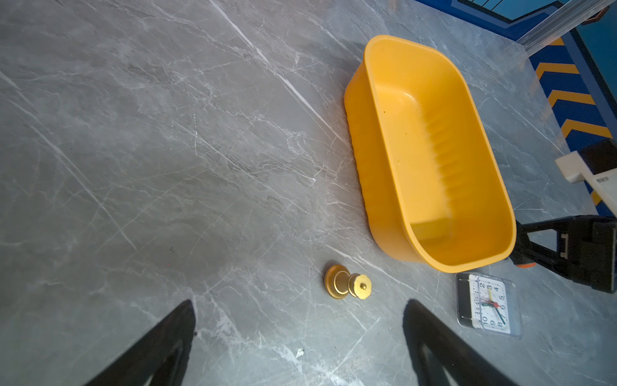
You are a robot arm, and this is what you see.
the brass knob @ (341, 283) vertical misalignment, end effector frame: 0.075 m down
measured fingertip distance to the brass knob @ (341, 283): 0.117 m
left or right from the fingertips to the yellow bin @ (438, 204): right
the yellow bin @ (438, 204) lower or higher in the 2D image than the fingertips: higher
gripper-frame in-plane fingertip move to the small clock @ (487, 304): 0.218 m right / 0.137 m down
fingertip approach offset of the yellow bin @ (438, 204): 0.194 m
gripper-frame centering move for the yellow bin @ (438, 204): 0.190 m right / 0.063 m down
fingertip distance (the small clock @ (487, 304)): 0.278 m
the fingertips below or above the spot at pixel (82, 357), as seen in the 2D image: above
